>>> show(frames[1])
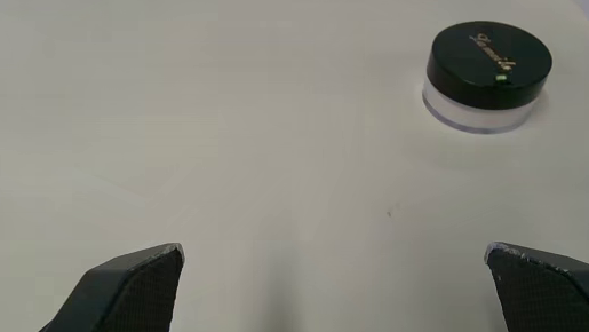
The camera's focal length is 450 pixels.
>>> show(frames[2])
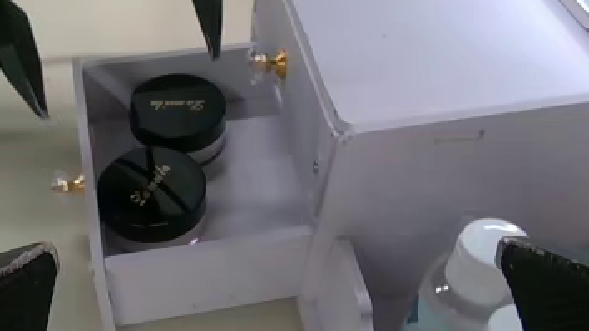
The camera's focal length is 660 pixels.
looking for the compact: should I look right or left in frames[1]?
right
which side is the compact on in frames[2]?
left
